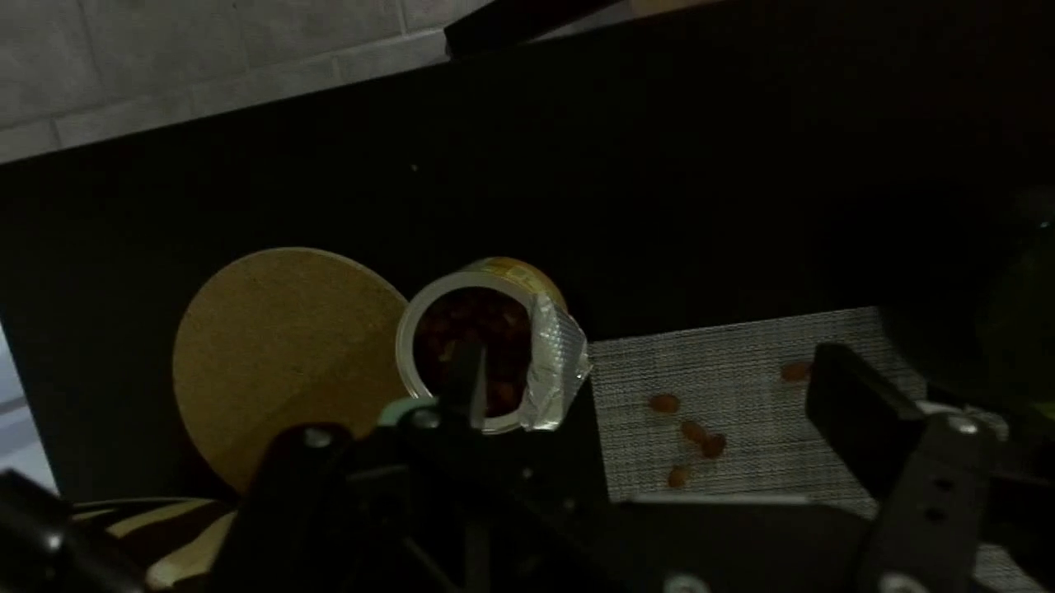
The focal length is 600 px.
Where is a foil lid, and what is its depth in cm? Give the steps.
Pixel: (558, 371)
Opposite edges: (549, 430), (563, 311)
Size in pixels = sqrt((563 - 549)^2 + (430 - 311)^2) = 120 px
True size: about 6.3 cm
Distance = focal length * true size / size in pixels = 600 * 6.3 / 120 = 31.5 cm
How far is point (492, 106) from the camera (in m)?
0.34
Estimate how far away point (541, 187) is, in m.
0.35
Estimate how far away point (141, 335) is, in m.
0.41
